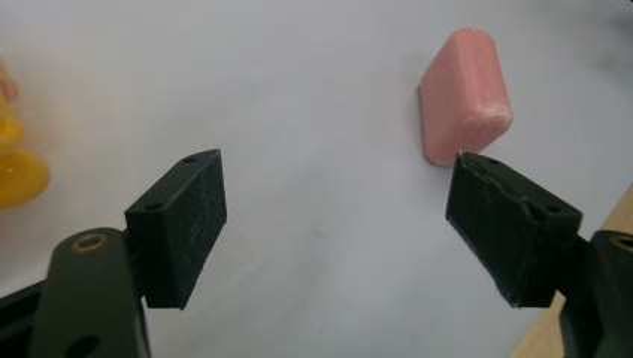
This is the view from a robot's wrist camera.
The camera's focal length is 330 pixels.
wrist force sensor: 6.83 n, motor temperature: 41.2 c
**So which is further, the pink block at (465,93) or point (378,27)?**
Point (378,27)

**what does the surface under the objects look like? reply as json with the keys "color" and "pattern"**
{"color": "white", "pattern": "plain"}

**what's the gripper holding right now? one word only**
nothing

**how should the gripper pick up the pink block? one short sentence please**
line the jaws up on opposite sides of it and close them gently.

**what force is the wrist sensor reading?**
6.83 n

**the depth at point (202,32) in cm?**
Around 23.0 centimetres

